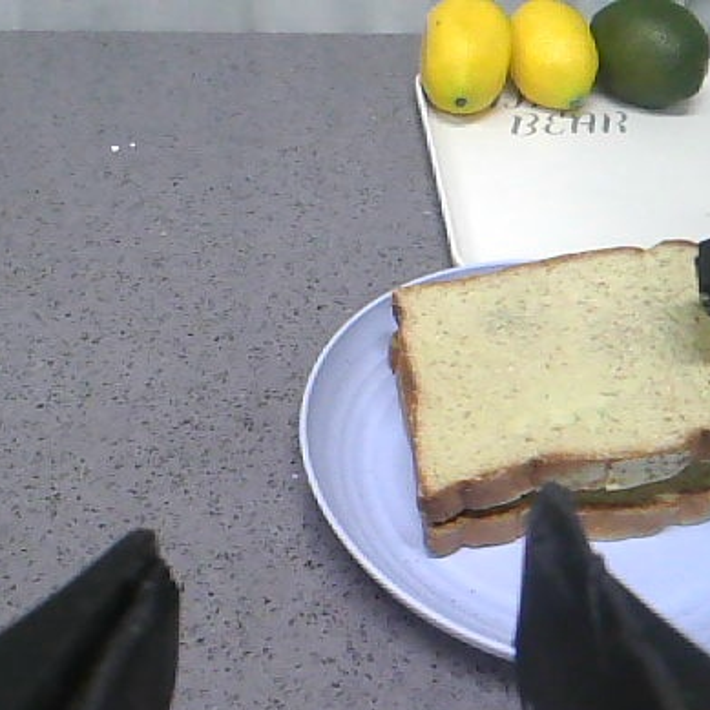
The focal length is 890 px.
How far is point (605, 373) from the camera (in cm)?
34.8
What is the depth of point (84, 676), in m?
0.09
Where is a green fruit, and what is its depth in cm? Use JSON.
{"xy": [652, 44], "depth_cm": 58.8}
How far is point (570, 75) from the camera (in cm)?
59.3
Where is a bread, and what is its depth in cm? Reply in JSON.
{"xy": [579, 373], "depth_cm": 34.7}
